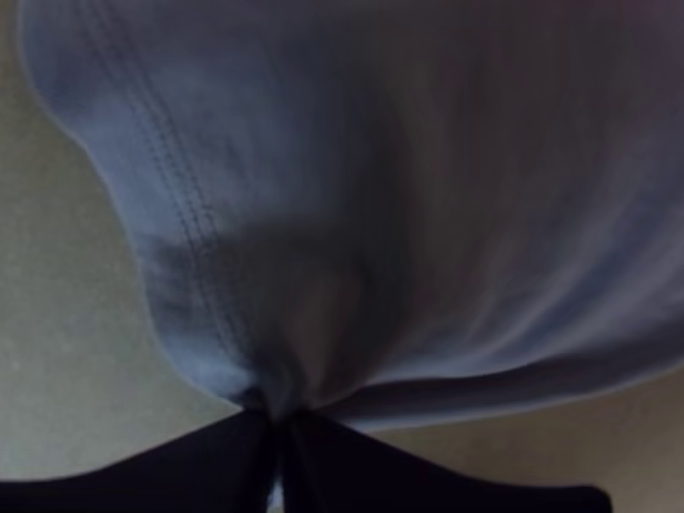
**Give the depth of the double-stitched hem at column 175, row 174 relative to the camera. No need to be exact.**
about 92 mm

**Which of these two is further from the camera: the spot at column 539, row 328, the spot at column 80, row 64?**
the spot at column 539, row 328

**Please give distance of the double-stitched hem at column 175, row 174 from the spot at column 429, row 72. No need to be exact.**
about 56 mm

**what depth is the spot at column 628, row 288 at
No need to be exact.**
about 114 mm

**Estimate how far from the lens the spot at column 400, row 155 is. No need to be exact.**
about 97 mm

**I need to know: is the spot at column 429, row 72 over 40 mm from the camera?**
yes

